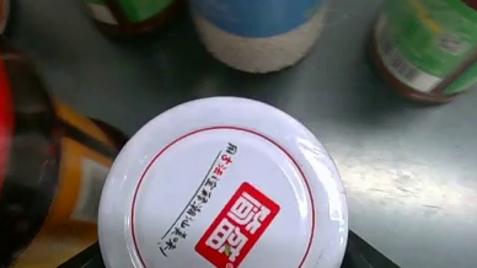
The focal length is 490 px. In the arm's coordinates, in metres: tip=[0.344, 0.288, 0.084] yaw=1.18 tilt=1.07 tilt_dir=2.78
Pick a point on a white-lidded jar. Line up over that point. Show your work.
White-lidded jar: at (224, 212)
Spot straight below the gripper: (230, 241)
Gap right in the picture ≈ 0.002 m
Gap up in the picture ≈ 0.005 m
Picture right, in the arm's axes = (cos(yaw), sin(yaw)) = (cos(1.18), sin(1.18)) = (0.381, 0.925)
Picture up, in the arm's axes = (-sin(yaw), cos(yaw)) = (-0.925, 0.381)
Move = gap right × picture right + gap up × picture up = 0.002 × (0.381, 0.925) + 0.005 × (-0.925, 0.381) = (-0.004, 0.004) m
New position = tip + move = (0.344, 0.288) + (-0.004, 0.004) = (0.340, 0.292) m
Distance to move = √((-0.004)² + 0.004²) = 0.006 m
Lined up before moving (within 0.02 m)? 0.006 < 0.02, so yes
